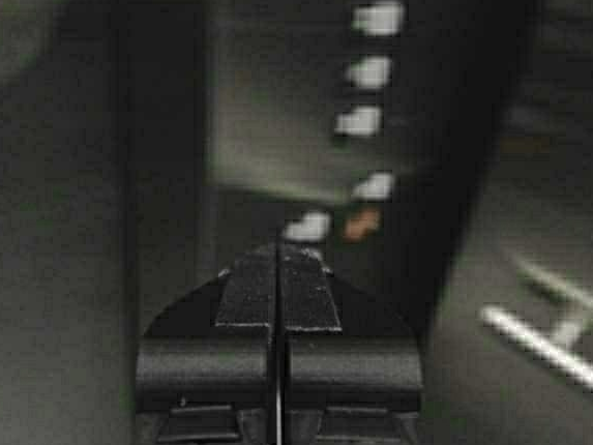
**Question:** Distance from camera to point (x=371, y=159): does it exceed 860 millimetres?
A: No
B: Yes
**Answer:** A

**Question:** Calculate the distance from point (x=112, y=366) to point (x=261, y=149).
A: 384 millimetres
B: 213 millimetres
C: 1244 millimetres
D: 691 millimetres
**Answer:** B

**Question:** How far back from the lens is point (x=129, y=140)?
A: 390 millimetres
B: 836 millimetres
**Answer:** A

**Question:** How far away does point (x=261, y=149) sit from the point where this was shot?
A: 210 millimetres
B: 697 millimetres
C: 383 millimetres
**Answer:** C

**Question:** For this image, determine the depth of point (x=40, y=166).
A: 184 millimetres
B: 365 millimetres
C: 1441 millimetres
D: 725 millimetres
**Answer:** B

